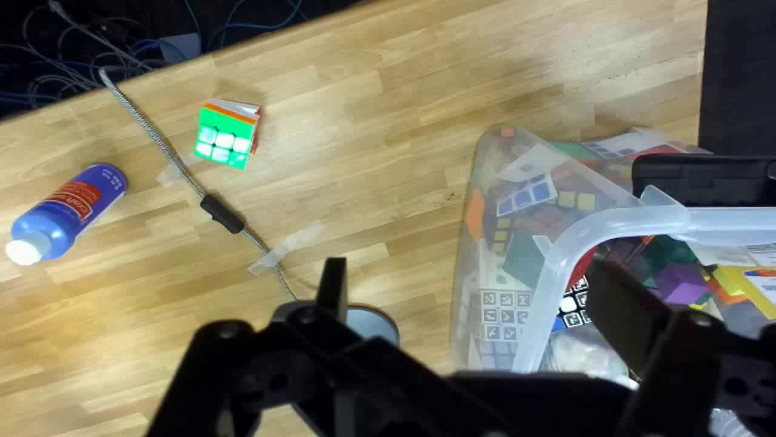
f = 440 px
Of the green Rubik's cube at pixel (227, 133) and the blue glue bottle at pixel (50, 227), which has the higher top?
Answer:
the blue glue bottle
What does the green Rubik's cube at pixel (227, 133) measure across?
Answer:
approx. 58 mm
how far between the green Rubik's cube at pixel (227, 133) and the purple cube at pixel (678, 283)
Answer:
approx. 461 mm
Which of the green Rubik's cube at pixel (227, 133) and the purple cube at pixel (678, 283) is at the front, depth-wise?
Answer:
the purple cube
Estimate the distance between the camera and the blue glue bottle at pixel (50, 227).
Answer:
approx. 424 mm
